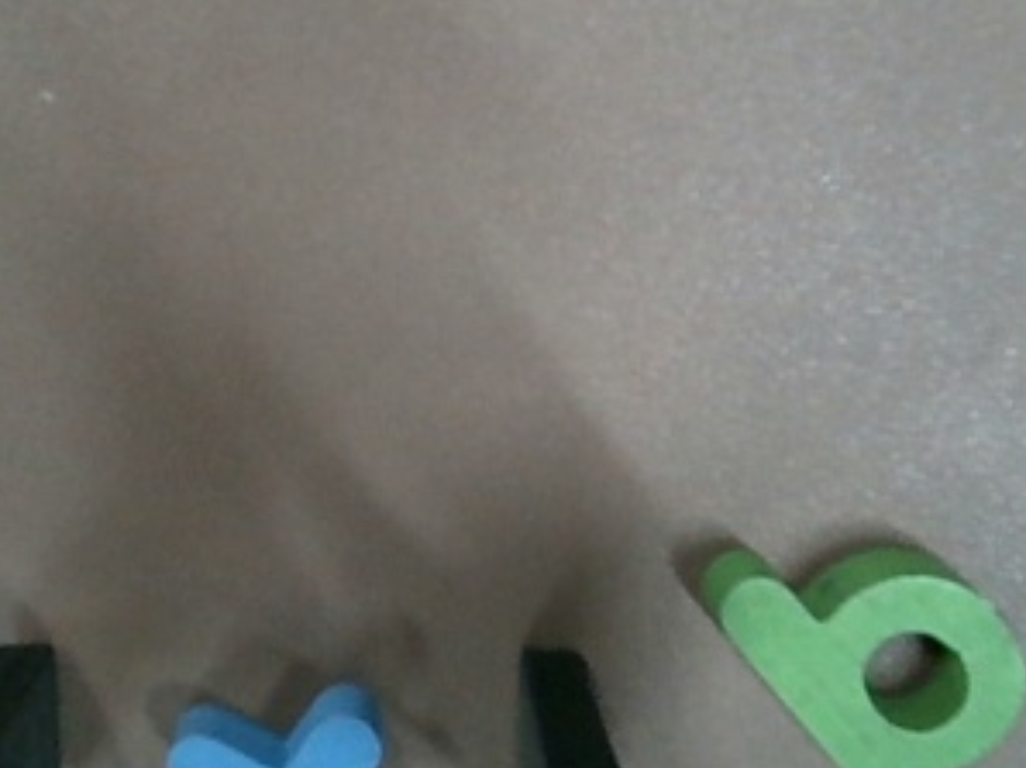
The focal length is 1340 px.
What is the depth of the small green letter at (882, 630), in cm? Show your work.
Real size ≈ 2.2 cm
Endpoints: (792, 707), (952, 572)
Size in the image = √((952 - 792)² + (707 - 572)²) = 209 px
Depth = focal length · real size / size in the image = 1340 · 2.2 / 209 = 14.1 cm
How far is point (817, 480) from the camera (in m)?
0.145
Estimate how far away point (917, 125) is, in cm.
13.8
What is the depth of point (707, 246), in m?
0.141
